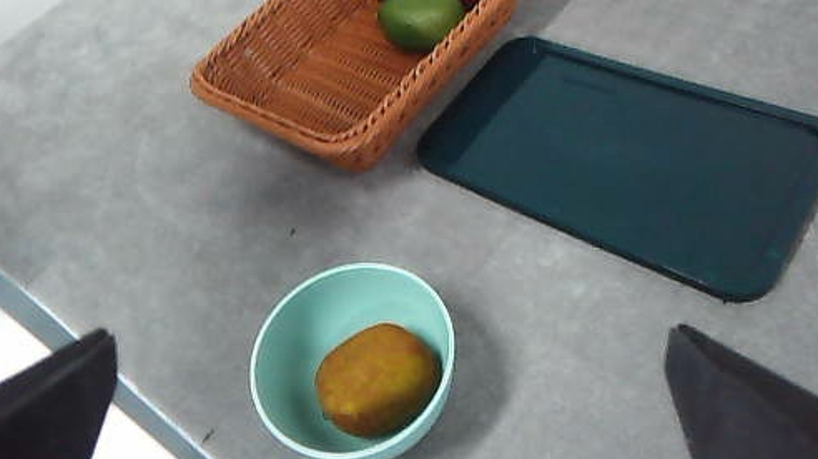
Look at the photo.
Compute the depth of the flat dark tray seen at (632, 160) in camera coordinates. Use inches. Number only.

21.2

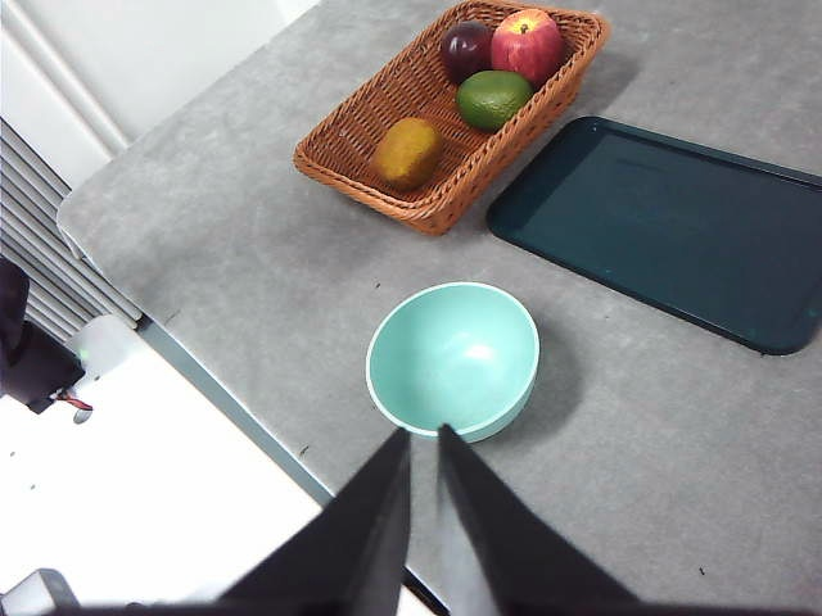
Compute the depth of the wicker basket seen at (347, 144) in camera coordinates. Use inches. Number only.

23.2

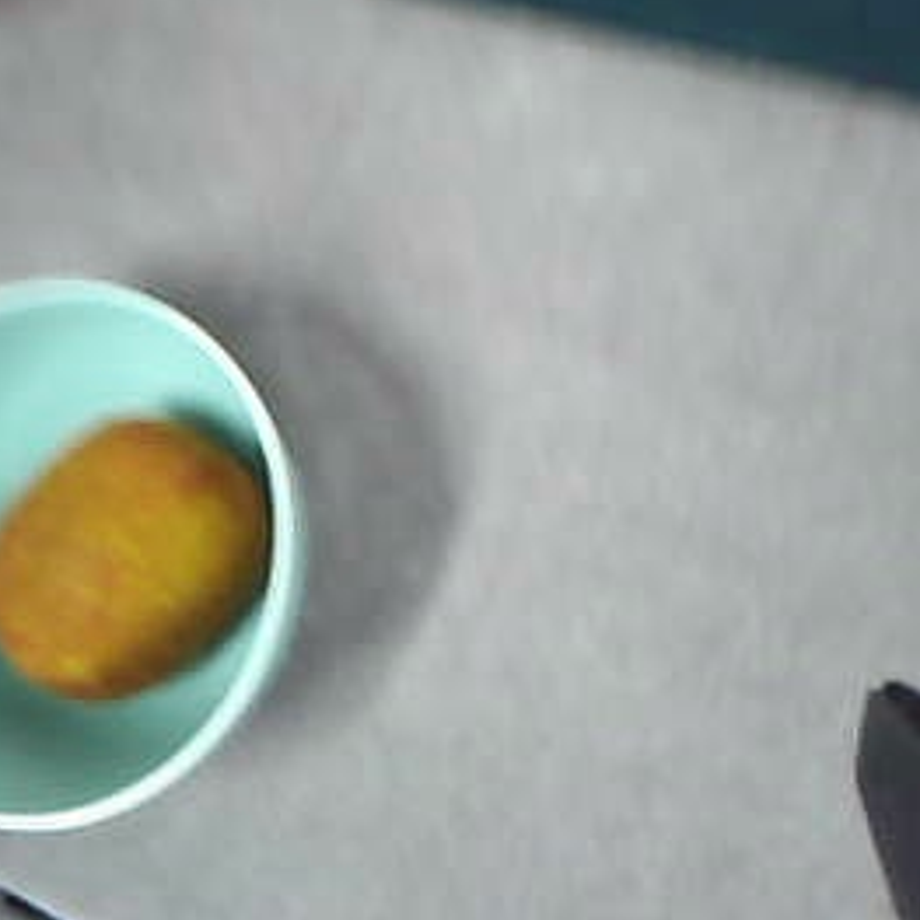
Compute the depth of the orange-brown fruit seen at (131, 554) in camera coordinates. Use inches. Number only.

13.7

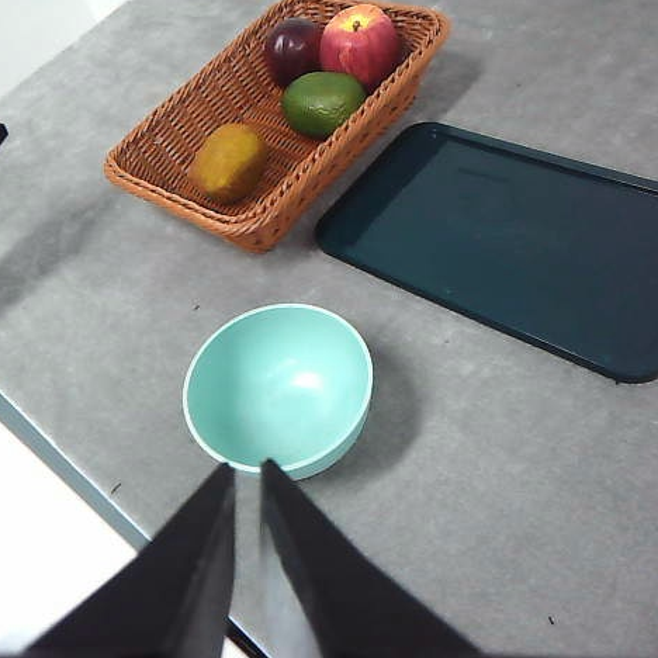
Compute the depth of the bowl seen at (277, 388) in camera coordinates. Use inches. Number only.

17.0

